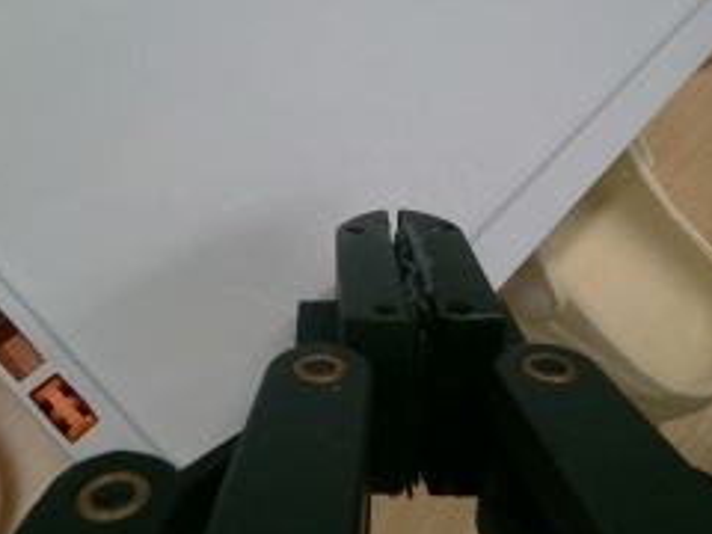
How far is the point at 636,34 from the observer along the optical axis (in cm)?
15.5

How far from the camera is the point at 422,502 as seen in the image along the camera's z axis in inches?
10.73

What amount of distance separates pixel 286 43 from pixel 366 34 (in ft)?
0.060

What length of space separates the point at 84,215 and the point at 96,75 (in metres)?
0.030

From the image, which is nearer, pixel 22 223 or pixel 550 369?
pixel 550 369

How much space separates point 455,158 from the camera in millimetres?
131

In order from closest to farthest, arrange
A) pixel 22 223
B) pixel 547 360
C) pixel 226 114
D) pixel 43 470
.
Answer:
pixel 547 360
pixel 22 223
pixel 226 114
pixel 43 470

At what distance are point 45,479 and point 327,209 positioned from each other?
0.182m

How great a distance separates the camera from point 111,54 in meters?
0.126

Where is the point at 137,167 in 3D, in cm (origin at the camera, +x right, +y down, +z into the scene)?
(-4.2, -1.9, 12.1)

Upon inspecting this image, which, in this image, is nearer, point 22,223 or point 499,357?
point 499,357

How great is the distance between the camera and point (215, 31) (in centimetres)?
13.6

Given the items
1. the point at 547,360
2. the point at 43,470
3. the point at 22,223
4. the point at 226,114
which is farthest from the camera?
the point at 43,470

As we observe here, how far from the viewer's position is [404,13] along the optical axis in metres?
0.147

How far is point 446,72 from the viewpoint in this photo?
141 millimetres

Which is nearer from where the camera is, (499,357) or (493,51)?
(499,357)

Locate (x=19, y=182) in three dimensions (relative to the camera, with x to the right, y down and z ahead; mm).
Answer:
(-60, -15, 111)

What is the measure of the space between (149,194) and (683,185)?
341mm

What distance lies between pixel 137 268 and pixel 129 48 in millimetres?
48

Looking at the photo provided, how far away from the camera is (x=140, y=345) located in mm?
108

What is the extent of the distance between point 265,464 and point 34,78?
0.318 feet

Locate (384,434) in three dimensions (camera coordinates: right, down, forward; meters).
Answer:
(0.003, 0.020, 0.079)

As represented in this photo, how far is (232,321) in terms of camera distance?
11.6cm
